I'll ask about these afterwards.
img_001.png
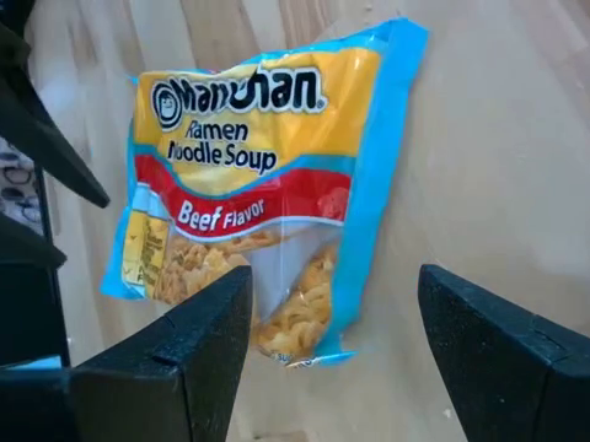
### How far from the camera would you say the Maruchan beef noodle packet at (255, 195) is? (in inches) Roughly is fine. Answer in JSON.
{"answer_in": 5}

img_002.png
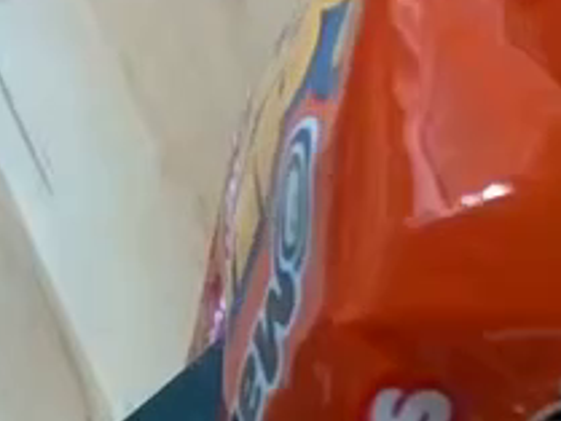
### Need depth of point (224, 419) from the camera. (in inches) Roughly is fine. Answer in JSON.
{"answer_in": 3}

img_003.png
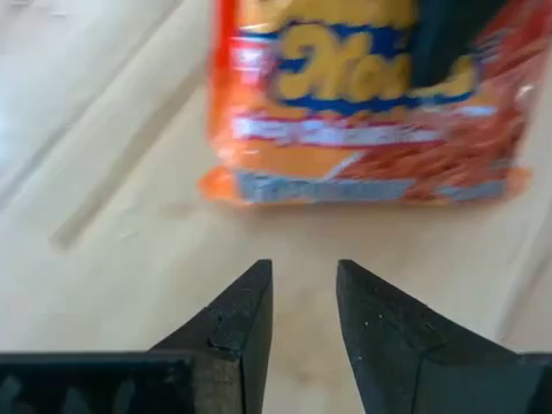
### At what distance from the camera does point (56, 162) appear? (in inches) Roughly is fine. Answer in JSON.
{"answer_in": 7}

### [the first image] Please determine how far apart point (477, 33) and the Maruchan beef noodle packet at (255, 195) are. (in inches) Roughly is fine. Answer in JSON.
{"answer_in": 3}

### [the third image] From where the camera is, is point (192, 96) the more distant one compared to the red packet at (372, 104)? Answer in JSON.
{"answer": true}

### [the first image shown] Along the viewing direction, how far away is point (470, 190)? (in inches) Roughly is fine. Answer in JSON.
{"answer_in": 5}

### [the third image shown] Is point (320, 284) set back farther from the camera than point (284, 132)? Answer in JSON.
{"answer": true}

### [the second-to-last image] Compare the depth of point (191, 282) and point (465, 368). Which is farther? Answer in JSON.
{"answer": "point (191, 282)"}

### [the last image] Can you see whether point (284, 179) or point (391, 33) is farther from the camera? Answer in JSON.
{"answer": "point (284, 179)"}

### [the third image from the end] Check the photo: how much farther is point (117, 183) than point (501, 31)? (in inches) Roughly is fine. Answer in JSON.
{"answer_in": 6}

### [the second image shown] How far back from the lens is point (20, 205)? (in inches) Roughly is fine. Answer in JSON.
{"answer_in": 8}

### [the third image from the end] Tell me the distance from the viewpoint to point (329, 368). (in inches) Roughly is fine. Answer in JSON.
{"answer_in": 6}

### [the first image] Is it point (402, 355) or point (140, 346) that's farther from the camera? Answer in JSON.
{"answer": "point (402, 355)"}

